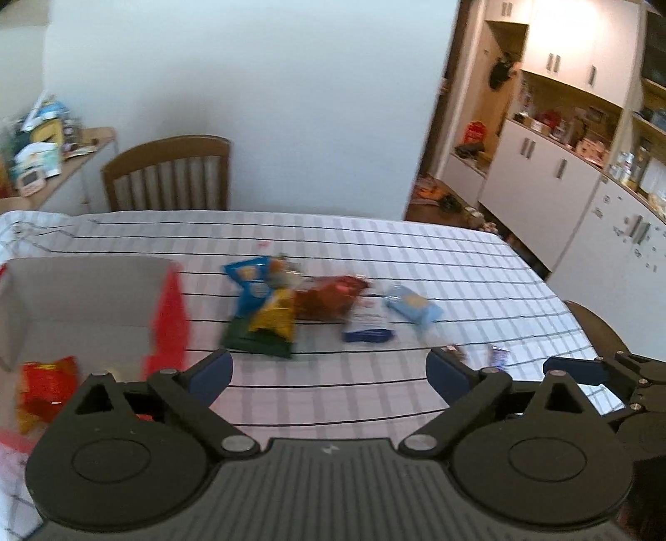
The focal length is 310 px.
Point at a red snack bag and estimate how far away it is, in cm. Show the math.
Location: (322, 299)
Opposite edges: (331, 276), (331, 321)
Span in the image = 321 - 276 = 45 px
Actual span ≈ 5.4 cm
Depth = focal length × actual span / span in the image = 310 × 5.4 / 45 = 37.2 cm
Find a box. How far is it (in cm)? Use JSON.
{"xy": [114, 312], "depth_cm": 32.3}
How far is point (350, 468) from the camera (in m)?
0.052
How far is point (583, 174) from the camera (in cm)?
140.8
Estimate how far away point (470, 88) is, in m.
2.359
